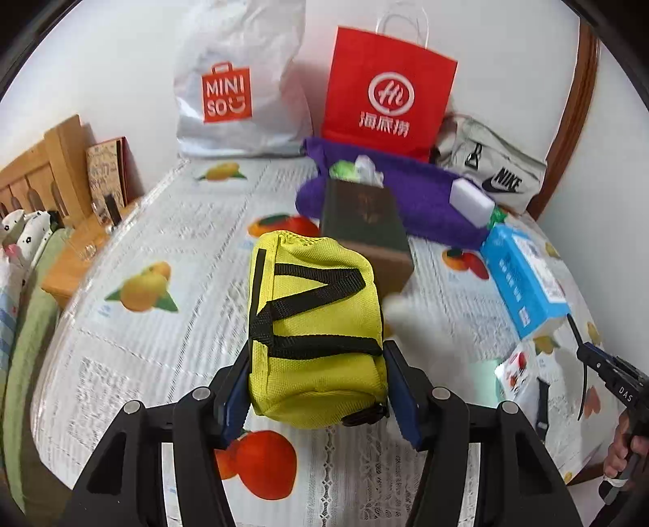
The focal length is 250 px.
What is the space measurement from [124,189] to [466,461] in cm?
83.6

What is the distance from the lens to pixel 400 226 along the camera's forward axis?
21.8 centimetres

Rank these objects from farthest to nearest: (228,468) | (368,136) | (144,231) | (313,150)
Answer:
(368,136)
(313,150)
(144,231)
(228,468)

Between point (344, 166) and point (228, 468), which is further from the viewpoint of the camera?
point (344, 166)

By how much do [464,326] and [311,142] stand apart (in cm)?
36.5

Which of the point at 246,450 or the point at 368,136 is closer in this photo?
the point at 246,450

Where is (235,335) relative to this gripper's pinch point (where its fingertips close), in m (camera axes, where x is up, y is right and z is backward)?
(-0.009, -0.069, -0.060)

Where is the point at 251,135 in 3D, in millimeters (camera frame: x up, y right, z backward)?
(240, -113, -347)

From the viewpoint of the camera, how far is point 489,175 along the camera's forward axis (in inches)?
16.47

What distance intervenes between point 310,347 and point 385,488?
0.444 ft

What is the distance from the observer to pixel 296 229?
0.285 m

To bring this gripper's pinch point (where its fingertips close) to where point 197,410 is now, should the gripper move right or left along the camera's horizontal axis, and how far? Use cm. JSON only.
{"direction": "left", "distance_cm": 3.9}

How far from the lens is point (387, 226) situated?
0.700 ft

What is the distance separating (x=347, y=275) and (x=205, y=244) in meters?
0.189

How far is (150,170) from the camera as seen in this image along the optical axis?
538 millimetres

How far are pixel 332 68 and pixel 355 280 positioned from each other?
417 millimetres

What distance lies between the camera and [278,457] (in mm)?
138

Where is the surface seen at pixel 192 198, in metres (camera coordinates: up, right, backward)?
(0.118, -0.180, -0.305)

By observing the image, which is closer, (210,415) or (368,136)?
(210,415)

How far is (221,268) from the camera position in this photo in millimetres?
233

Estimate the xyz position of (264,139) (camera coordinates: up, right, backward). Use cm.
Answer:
(23.8, -9.4, -36.1)

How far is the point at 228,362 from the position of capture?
0.578ft

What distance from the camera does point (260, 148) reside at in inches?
14.70

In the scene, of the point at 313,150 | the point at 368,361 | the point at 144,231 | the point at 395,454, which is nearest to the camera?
the point at 368,361

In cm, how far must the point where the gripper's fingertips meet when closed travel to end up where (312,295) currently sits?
2.9

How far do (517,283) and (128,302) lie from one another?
437 mm

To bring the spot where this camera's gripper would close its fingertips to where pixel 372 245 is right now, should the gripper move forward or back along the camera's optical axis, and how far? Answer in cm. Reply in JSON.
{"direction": "forward", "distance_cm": 6.3}
